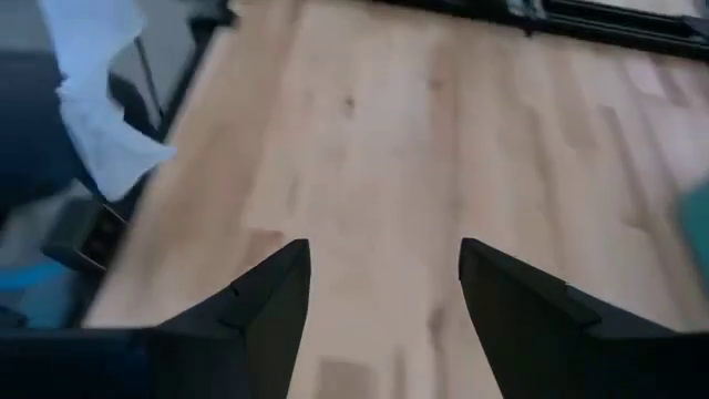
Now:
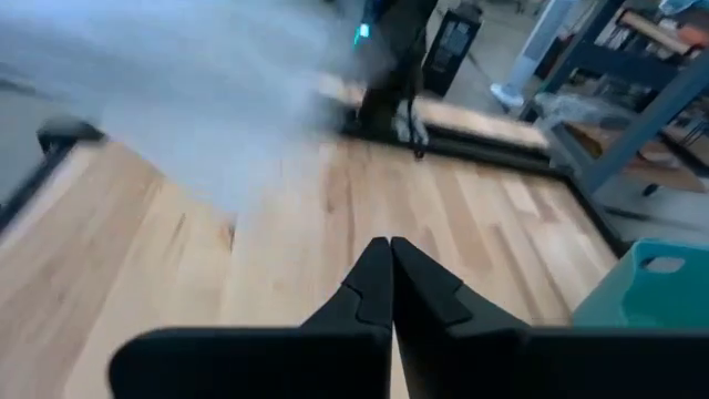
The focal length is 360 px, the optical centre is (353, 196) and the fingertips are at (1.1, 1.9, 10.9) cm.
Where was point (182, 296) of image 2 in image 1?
[317, 162]
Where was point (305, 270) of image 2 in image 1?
[415, 140]
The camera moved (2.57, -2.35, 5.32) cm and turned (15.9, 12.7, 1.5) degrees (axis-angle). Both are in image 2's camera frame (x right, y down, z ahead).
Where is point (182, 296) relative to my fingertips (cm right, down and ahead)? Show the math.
Match in image 1: (317, 162)
Lens distortion: small
Without the rotation = (317, 162) rotated by (-15.9, -12.7, -1.5) degrees = (232, 266)
Parallax in x = 232 - 182 = 50 px
Pixels from centre = 232 - 353 = -121 px
Depth = (focal length * move right - pixels from centre * move ahead) / parallax = (360 * 2.57 - (-121) * 5.32) / 50 = (925.2 - (-643.72)) / 50 = 1568.92 / 50 = 31.4 cm
Right of the camera ~ -15.1 cm
Down from the camera ~ 8.8 cm
From the fingertips = (right, down, depth) - fingertips = (-15.1, 8.8, 31.4) - (1.1, 1.9, 10.9) = (-16.2, 6.9, 20.5) cm
Would the fingertips close on that exact spot? no
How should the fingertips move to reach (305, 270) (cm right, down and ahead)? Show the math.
Match in image 1: (415, 140)
Lens distortion: small
Without the rotation = (415, 140) rotated by (-15.9, -12.7, -1.5) degrees = (334, 241)
Parallax in x = 334 - 305 = 29 px
Pixels from centre = 334 - 353 = -19 px
Depth = (focal length * move right - pixels from centre * move ahead) / parallax = (360 * 2.57 - (-19) * 5.32) / 29 = (925.2 - (-101.08)) / 29 = 1026.28 / 29 = 35.4 cm
Right of the camera = (x - centre x) * depth / focal length = (305 - 353) * 35.4 / 360 = -4.7 cm
Down from the camera = (y - centre y) * depth / focal length = (270 - 196) * 35.4 / 360 = 7.3 cm
From the fingertips = (right, down, depth) - fingertips = (-4.7, 7.3, 35.4) - (1.1, 1.9, 10.9) = (-5.8, 5.4, 24.5) cm
Would the fingertips close on that exact spot? no
